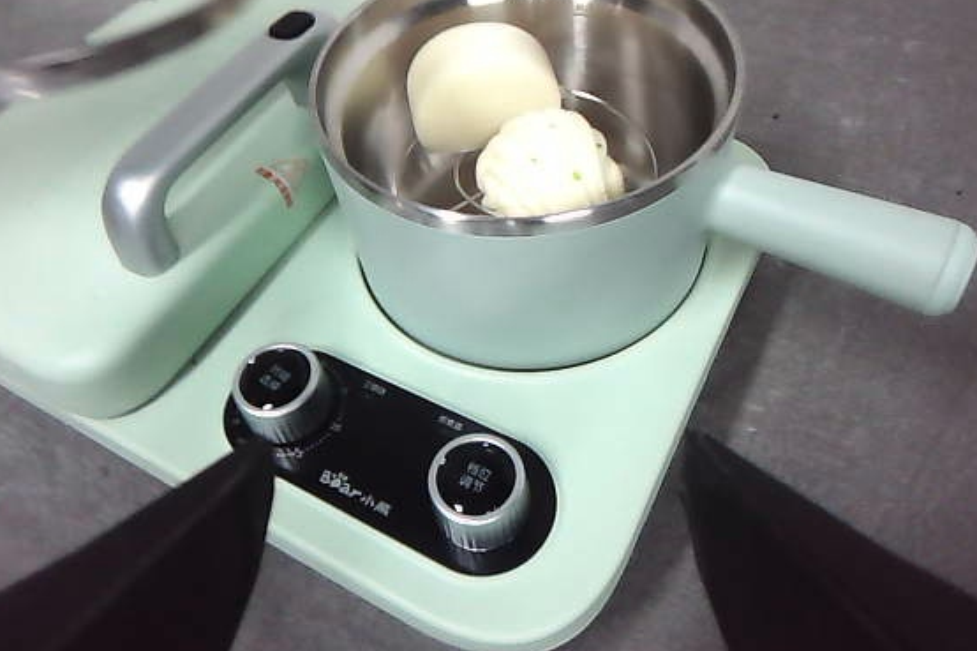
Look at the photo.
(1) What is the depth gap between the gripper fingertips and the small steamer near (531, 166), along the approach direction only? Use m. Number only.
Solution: 0.182
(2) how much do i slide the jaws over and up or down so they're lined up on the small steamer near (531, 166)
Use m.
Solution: right: 0.021, up: 0.002
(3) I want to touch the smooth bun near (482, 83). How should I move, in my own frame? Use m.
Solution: right: 0.003, up: 0.026, forward: 0.219
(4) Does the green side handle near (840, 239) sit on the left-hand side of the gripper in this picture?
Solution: nope
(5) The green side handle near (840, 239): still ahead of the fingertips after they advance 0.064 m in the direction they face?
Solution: yep
